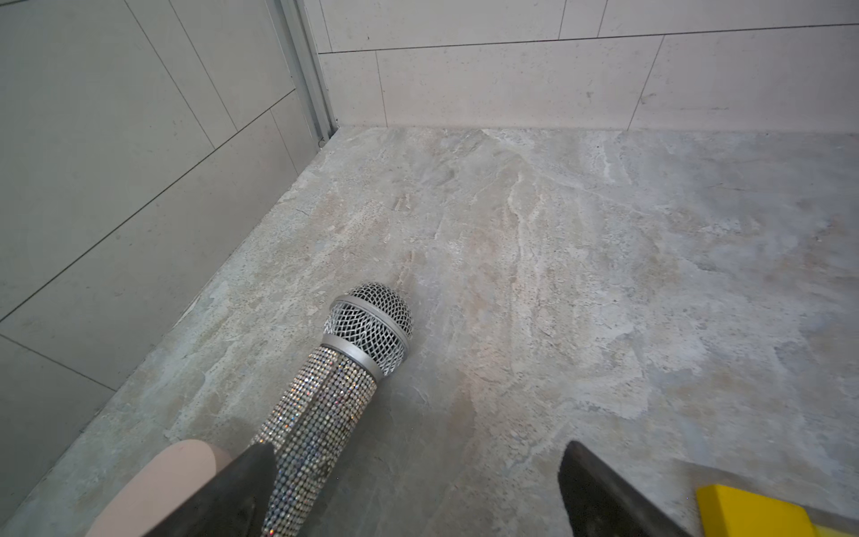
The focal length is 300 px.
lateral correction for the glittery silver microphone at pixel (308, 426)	left
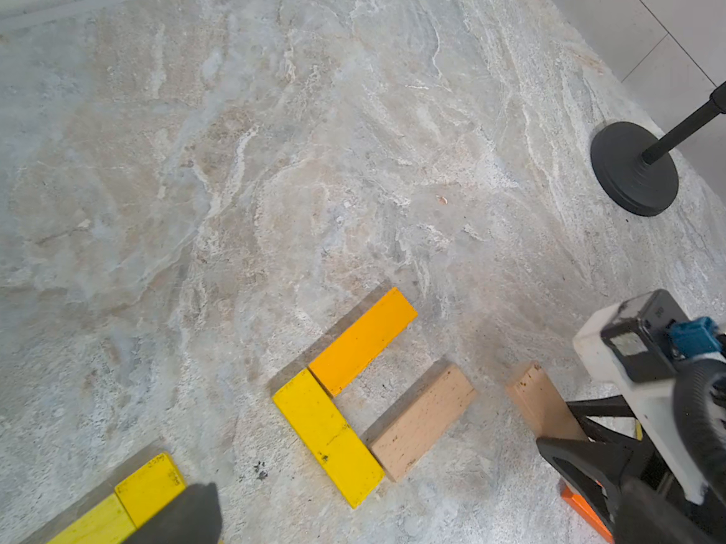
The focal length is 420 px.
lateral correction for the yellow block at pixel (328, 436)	left
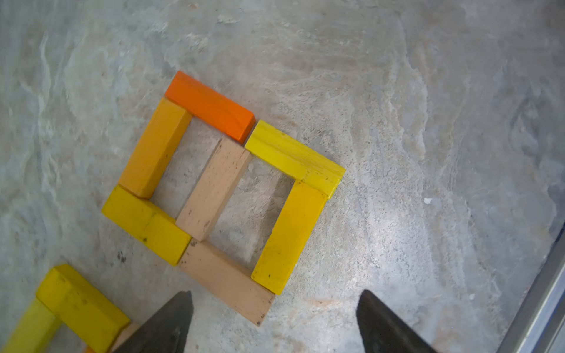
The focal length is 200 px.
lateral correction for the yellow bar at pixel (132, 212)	left
